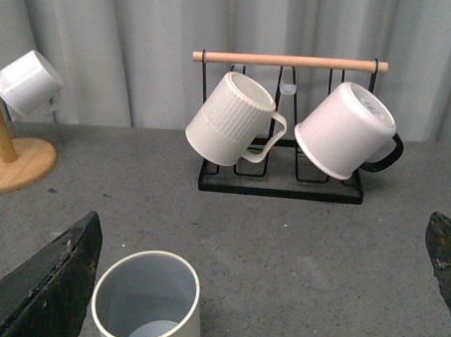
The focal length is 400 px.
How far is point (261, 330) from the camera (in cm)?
37.4
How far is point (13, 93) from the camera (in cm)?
51.5
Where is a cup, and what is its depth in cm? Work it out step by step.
Location: (239, 106)
Endpoints: (212, 161), (265, 89)
Span in the image = sqrt((265 - 212)^2 + (161 - 89)^2) = 89 px
True span ≈ 11.2 cm
Depth = focal length * true span / span in the image = 400 * 11.2 / 89 = 50.3 cm
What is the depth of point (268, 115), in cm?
47.7
